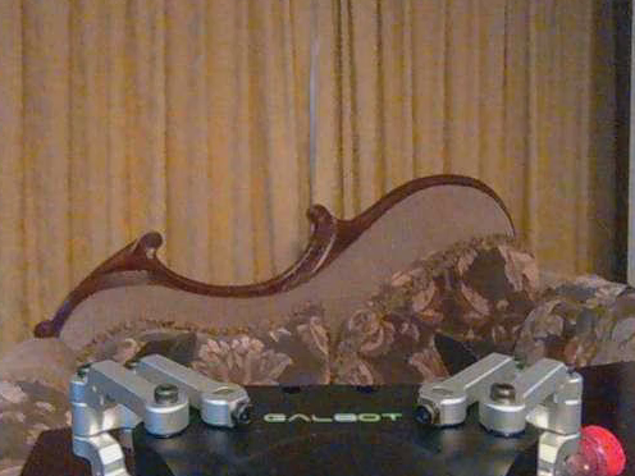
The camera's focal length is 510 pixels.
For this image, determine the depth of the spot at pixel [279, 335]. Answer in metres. about 1.444 m
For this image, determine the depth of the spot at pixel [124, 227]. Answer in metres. about 1.990 m
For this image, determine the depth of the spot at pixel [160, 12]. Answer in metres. about 1.956 m
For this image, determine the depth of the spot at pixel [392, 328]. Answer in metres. about 1.492 m
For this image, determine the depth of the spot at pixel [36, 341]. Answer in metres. about 1.407 m
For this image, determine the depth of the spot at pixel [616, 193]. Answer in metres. about 2.723 m
